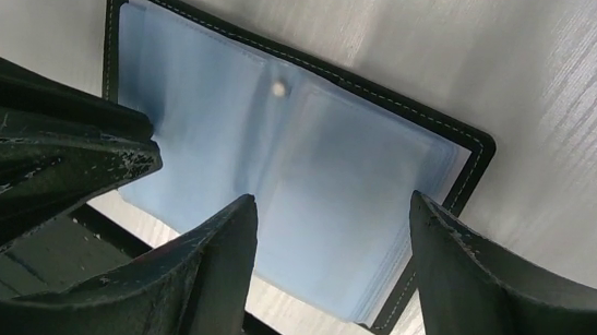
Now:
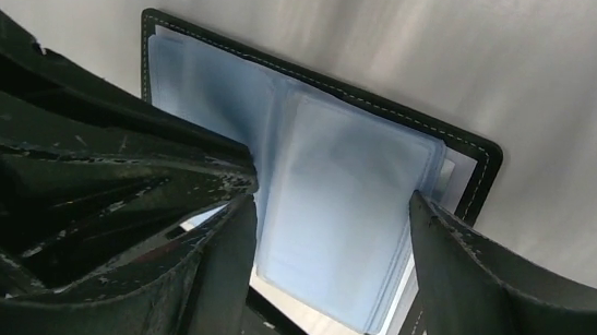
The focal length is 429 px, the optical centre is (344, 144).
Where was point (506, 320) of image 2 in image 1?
on the gripper
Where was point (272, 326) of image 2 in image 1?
hidden
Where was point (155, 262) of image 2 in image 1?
on the gripper
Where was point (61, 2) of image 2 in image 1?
out of view
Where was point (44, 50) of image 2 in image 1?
moved
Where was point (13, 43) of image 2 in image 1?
moved
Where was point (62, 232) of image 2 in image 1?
out of view
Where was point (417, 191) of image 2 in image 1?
on the gripper
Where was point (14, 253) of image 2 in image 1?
out of view
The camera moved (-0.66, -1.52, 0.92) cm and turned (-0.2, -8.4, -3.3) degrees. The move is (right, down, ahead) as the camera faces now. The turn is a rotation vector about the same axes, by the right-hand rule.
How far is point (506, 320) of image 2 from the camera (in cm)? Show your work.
Match in image 1: it moves with the camera, so can't triangulate
Depth by eye: about 6.5 cm
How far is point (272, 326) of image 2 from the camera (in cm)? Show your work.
Match in image 1: hidden, so can't triangulate
Depth by eye: about 22.6 cm
